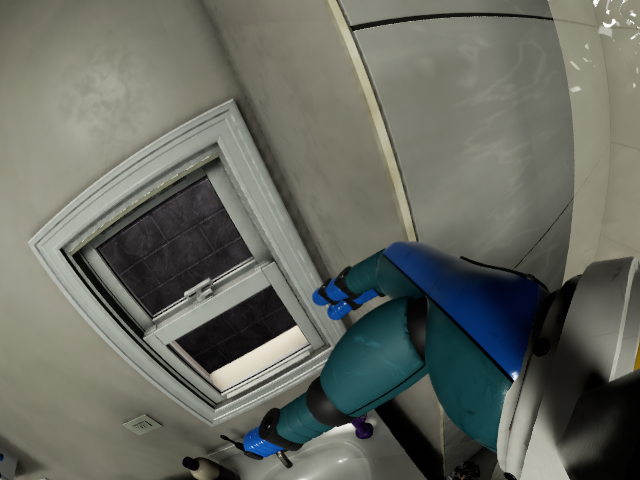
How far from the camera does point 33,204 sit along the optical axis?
1.207 feet

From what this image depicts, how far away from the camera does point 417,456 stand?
3.963ft

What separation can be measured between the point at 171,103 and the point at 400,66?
466 mm

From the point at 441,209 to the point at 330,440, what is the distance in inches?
36.31

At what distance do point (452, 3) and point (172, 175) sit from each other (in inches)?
21.01

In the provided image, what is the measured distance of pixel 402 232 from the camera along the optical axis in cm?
23.5

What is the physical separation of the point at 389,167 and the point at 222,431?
40.00 inches

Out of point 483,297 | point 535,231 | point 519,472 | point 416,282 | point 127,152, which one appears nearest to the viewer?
point 519,472

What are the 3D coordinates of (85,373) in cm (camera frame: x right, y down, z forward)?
(-65.7, 37.4, 52.4)

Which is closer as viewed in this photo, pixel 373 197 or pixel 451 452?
pixel 373 197

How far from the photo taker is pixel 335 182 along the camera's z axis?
1.049 feet

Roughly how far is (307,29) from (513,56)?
0.203 meters

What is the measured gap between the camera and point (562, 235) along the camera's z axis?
359 millimetres

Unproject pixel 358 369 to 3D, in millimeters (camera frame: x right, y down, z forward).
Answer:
(12, 41, 81)

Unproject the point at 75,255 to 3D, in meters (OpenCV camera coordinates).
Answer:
(-0.555, 0.035, 0.463)

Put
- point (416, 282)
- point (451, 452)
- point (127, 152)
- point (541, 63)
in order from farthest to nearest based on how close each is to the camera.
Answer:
point (451, 452) → point (127, 152) → point (541, 63) → point (416, 282)

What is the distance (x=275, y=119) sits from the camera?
400mm

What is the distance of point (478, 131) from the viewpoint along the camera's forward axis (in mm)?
198

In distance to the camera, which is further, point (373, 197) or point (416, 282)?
point (373, 197)

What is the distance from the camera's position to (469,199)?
0.219 metres

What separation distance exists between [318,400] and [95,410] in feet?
3.231

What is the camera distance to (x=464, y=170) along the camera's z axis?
205mm

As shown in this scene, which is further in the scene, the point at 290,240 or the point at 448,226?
the point at 290,240
